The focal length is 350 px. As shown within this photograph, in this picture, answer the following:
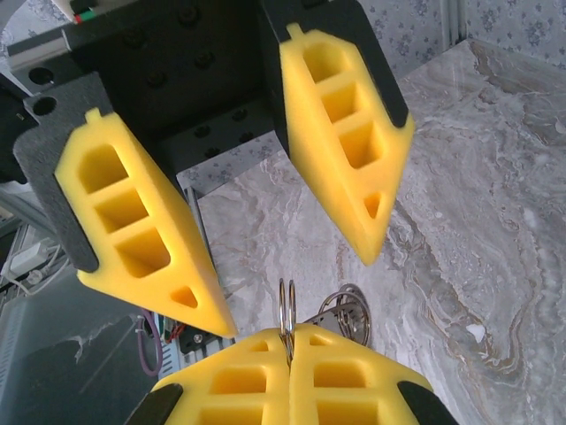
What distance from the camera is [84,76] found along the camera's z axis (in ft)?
0.30

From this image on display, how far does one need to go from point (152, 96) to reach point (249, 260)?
1.690ft

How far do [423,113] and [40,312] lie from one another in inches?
36.16

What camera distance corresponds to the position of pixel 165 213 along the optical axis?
8.6cm

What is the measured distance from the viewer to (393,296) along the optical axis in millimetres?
471

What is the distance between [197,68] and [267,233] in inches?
20.99

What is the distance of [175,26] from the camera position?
98 mm

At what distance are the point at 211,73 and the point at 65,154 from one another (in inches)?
2.15

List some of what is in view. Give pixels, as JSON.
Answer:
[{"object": "keyring", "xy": [287, 312]}]

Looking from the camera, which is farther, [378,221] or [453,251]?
[453,251]

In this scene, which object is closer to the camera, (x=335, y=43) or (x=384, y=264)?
(x=335, y=43)

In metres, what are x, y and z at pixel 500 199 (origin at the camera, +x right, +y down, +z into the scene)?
(0.313, -0.019, 0.497)

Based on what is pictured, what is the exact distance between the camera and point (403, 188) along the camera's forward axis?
22.81 inches

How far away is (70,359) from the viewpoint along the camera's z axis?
63.6 cm

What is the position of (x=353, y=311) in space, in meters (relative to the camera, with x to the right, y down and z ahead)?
(0.096, 0.137, 0.480)

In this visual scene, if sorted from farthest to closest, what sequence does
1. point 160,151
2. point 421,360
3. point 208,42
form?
point 421,360
point 160,151
point 208,42

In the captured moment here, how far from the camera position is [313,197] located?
0.65m

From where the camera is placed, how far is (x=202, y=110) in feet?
0.42
